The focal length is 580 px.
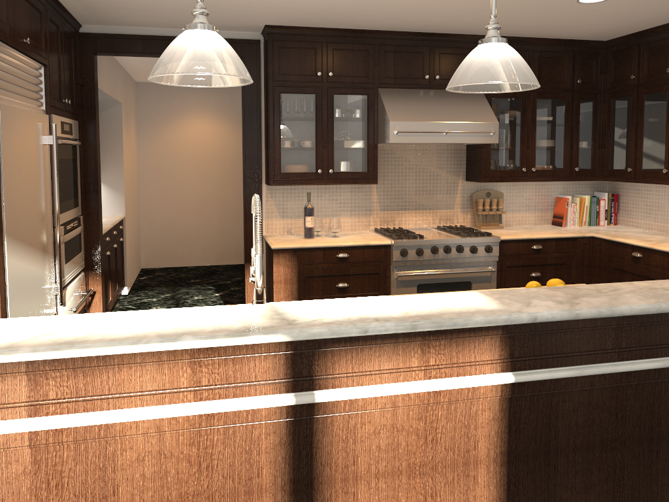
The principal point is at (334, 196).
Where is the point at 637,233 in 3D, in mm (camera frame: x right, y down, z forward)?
(2589, 312, 4922)

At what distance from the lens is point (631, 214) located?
5.33 meters

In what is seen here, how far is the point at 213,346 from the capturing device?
156 cm

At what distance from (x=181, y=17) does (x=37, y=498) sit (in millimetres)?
3475

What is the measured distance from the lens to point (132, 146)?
732 centimetres

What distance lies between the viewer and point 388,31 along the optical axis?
4.70 metres

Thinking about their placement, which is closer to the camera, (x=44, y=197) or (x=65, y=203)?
(x=44, y=197)

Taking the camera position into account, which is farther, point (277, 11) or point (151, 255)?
point (151, 255)

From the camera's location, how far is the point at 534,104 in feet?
16.6

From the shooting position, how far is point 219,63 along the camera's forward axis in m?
1.67

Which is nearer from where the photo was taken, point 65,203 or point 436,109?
point 65,203

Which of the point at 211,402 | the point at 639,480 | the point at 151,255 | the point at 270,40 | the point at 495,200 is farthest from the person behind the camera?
the point at 151,255

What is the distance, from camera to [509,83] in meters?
2.11

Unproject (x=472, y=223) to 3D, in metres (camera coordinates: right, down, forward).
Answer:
(1.27, 0.25, 5.33)

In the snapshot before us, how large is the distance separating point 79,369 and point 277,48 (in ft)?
11.3

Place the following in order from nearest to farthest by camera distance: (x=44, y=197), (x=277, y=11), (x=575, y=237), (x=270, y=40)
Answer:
(x=44, y=197), (x=277, y=11), (x=270, y=40), (x=575, y=237)

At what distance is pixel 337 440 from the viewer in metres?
1.68

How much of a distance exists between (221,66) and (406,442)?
1240 millimetres

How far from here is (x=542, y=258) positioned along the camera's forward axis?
4844mm

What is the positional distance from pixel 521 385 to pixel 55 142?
2980 millimetres

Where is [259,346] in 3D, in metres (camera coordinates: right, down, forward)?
(-0.21, 0.42, 1.60)

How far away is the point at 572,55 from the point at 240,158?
15.6ft

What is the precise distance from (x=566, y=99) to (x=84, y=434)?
4.76 metres
